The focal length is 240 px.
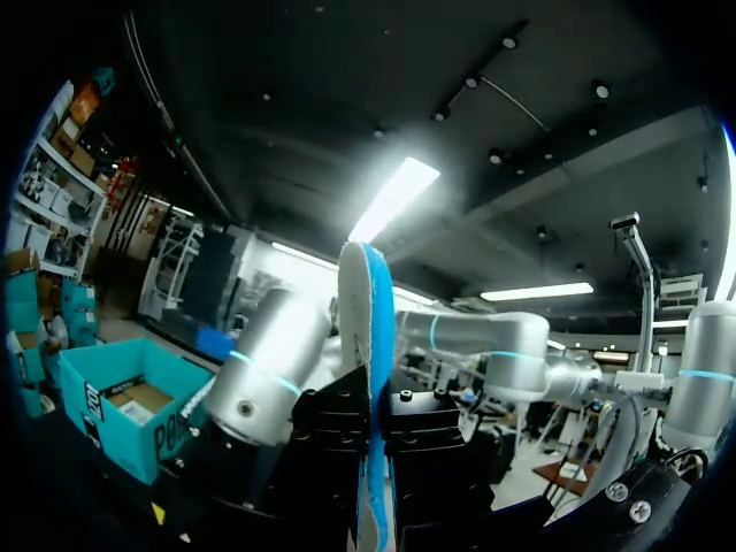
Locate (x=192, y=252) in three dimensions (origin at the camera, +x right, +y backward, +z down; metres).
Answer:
(-2.895, -3.046, -0.476)

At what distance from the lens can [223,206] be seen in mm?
4053

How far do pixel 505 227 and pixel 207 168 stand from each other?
4832 mm

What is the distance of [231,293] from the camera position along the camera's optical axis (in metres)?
1.771

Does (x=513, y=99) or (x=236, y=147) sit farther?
(x=236, y=147)

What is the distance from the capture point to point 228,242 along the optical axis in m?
1.626

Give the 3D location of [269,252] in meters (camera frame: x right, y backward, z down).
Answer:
(-2.187, -4.703, -0.623)

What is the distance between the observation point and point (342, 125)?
212.7 cm

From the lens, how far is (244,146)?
105.08 inches

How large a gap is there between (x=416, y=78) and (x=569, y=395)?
7.073ft

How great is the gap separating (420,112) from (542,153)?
3.703 ft

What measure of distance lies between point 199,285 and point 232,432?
180.6 cm

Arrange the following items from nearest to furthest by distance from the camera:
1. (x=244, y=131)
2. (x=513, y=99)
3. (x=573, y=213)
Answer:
(x=513, y=99) → (x=573, y=213) → (x=244, y=131)

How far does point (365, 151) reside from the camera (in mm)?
2407

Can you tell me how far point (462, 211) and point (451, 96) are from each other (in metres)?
1.454

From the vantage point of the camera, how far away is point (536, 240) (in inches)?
110.18

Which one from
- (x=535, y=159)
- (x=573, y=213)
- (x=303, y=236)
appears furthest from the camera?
(x=303, y=236)

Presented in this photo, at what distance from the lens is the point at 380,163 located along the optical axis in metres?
2.545

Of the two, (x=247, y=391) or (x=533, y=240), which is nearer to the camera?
(x=247, y=391)

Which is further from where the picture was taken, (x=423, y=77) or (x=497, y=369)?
(x=423, y=77)

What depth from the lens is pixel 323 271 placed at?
192.15 inches

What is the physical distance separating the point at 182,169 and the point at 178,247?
1.492 metres

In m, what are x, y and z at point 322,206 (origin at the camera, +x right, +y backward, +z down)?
(-0.844, -3.740, -1.229)
